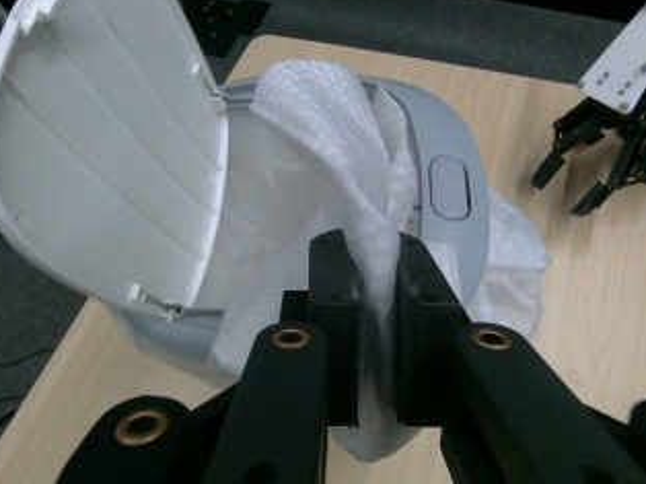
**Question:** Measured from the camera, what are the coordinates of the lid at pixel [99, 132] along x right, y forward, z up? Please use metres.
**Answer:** (-0.097, 0.193, 0.045)

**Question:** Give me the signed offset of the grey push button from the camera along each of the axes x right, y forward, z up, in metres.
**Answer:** (0.069, 0.245, 0.035)

